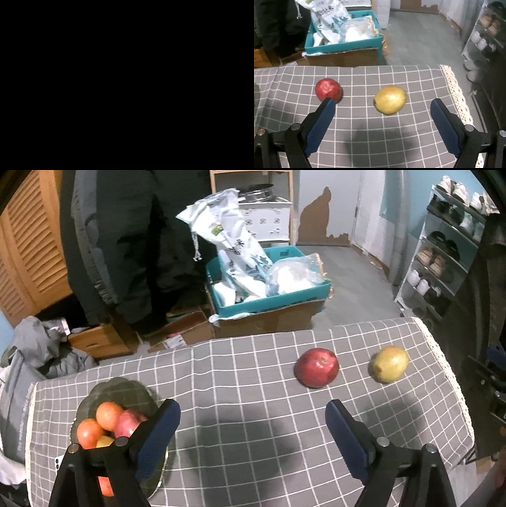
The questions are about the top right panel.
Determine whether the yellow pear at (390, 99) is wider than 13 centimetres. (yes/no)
No
